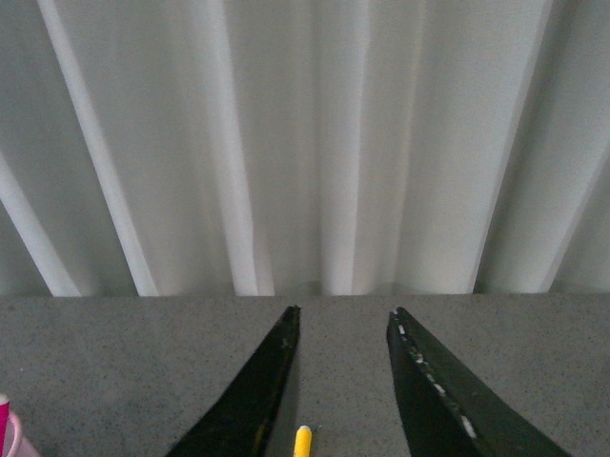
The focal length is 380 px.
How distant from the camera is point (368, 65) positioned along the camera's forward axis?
402mm

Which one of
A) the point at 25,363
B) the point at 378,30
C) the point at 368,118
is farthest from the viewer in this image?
the point at 25,363

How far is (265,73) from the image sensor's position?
0.42 metres

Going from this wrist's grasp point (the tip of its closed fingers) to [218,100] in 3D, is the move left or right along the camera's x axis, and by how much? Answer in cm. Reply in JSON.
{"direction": "left", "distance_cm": 10.6}

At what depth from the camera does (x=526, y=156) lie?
1.570ft

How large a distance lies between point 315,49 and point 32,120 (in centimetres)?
36.1

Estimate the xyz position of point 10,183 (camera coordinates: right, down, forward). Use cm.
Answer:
(-37.8, -6.4, 48.1)

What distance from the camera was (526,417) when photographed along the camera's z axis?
0.41m

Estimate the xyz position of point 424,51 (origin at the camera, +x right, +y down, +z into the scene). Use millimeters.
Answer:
(134, -204, 423)

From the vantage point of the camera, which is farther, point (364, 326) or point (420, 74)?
point (364, 326)

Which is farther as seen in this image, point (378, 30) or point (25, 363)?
point (25, 363)

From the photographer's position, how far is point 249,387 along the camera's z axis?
0.07 meters

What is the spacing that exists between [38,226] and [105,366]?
0.21 metres

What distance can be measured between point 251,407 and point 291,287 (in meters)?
0.55

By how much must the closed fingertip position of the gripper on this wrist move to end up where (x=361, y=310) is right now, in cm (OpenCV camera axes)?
(7.5, 9.2, 45.7)

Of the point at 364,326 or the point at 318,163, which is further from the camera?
the point at 364,326

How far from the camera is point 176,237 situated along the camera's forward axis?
56.2 centimetres

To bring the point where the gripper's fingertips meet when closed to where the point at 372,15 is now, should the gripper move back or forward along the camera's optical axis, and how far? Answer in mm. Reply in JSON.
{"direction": "forward", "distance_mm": 278}

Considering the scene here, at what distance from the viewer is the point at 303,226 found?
0.56 metres

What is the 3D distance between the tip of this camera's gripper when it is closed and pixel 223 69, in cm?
36.8

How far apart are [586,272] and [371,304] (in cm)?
33.9

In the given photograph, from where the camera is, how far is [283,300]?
580 mm

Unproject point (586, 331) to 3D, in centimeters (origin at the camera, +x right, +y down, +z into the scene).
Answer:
(38.1, 13.4, 50.8)

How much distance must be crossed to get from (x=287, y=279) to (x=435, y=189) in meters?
0.26

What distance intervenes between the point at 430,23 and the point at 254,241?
337 mm

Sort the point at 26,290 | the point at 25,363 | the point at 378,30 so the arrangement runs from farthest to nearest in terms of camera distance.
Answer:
the point at 26,290, the point at 25,363, the point at 378,30

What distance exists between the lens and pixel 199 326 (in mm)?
538
